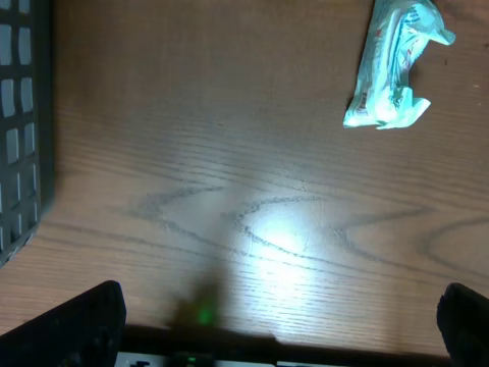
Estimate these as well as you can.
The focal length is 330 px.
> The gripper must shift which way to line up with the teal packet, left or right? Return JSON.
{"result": "right"}
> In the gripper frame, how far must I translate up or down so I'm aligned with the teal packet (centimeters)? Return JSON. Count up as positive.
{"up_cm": 7.1}
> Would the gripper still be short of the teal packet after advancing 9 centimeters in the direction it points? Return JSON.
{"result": true}
